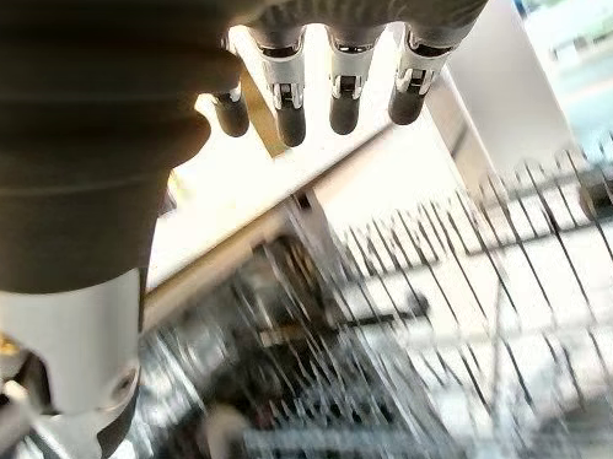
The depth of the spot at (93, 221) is 5.9 cm.
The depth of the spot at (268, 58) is 13.5 cm.
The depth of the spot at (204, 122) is 6.5 cm.
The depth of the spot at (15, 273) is 6.1 cm.
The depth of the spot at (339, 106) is 17.2 cm.
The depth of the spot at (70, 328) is 7.2 cm.
